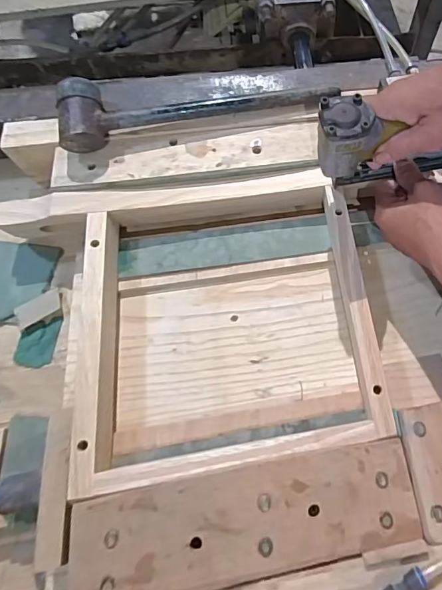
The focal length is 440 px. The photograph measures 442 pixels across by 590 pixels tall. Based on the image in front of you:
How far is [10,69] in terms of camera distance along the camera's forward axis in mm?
679

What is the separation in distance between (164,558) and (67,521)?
8.7 centimetres

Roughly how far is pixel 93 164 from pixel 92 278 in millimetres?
137

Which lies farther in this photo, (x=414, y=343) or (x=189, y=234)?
(x=189, y=234)

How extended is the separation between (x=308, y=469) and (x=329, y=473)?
0.019 m

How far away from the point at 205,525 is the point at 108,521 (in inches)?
3.15

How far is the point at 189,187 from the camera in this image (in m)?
0.520

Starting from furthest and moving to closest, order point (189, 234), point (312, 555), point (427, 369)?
point (189, 234), point (427, 369), point (312, 555)

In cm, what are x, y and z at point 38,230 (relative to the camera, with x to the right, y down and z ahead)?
(-20.2, -8.8, 57.3)

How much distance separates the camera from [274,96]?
0.497 m

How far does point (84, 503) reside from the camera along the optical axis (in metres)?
0.456

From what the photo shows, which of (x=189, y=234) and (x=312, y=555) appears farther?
(x=189, y=234)

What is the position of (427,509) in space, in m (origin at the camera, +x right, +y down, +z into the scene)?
(0.180, 0.174, 0.393)

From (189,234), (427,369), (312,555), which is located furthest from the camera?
(189,234)

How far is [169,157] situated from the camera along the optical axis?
0.530 metres

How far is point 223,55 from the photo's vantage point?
24.94 inches

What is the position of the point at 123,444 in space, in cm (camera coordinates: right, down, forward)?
(-8.2, 13.1, 50.8)

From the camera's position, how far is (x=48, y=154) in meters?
0.572

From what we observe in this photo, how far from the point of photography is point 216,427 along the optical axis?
1.630 ft

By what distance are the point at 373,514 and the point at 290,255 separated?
0.869 feet

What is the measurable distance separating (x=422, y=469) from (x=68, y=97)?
523 millimetres

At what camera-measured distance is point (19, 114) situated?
566 mm

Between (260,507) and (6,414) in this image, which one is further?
(6,414)
